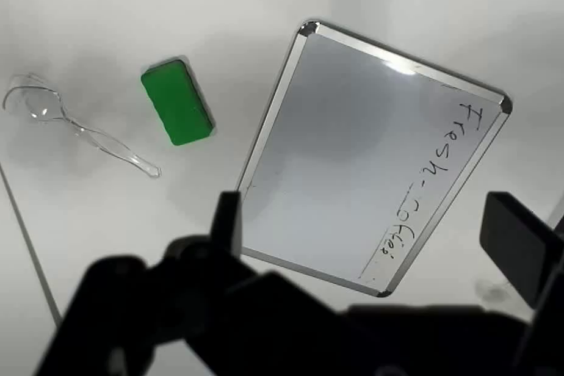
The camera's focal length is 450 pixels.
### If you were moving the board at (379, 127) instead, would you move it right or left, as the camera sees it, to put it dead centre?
left

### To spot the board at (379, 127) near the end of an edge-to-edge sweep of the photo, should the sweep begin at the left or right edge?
left

